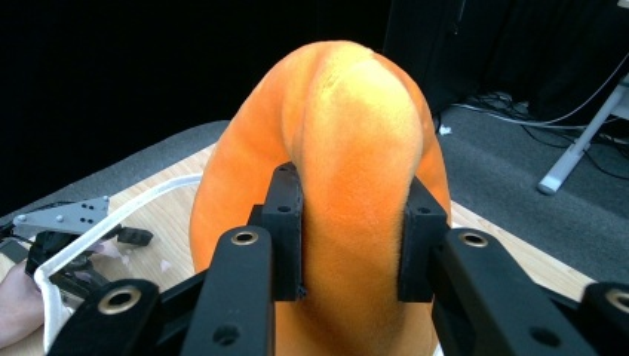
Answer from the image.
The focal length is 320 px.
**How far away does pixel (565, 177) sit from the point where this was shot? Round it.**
I'd estimate 140 cm.

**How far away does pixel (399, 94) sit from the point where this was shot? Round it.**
I'd estimate 8 cm.

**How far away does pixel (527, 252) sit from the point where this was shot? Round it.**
I'd estimate 44 cm.

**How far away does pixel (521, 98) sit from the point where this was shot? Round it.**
I'd estimate 184 cm.

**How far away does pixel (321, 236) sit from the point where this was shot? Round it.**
I'd estimate 8 cm.

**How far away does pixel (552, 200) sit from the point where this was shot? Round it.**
I'd estimate 134 cm.

